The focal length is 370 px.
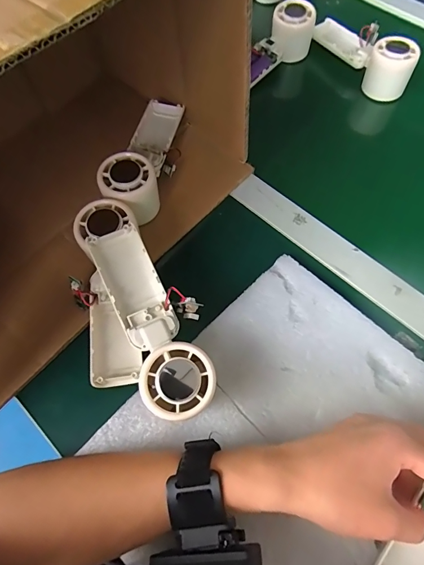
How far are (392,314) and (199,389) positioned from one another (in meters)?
0.211

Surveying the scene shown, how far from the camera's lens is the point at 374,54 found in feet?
1.531

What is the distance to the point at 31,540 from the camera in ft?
0.765

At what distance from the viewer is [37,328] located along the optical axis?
34.7 centimetres

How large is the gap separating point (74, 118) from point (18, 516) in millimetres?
460

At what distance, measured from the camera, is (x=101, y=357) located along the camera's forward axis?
0.319m

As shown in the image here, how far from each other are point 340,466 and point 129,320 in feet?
0.612

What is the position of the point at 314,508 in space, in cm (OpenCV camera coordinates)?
(6.2, 13.7, 22.4)

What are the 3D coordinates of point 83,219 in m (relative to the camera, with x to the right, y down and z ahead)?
(-0.117, -0.058, 0.335)

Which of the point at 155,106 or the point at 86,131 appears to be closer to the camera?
the point at 155,106

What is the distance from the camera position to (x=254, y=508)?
0.741 feet

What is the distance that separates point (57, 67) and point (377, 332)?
1.495 feet

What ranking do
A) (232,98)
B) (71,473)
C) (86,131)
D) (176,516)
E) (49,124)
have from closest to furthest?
1. (176,516)
2. (71,473)
3. (232,98)
4. (49,124)
5. (86,131)

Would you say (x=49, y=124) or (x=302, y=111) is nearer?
(x=49, y=124)

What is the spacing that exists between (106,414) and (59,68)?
39.3cm

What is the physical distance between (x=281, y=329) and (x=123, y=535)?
20.0cm

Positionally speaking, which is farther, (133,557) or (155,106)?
(155,106)

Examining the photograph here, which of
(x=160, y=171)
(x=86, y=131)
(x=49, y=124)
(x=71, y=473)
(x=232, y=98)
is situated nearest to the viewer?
(x=71, y=473)

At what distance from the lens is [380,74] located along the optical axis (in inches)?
18.59

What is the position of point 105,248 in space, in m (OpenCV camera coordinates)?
(-0.092, -0.029, 0.317)

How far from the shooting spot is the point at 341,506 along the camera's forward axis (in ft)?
0.739

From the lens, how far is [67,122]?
0.498m

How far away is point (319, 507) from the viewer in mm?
224
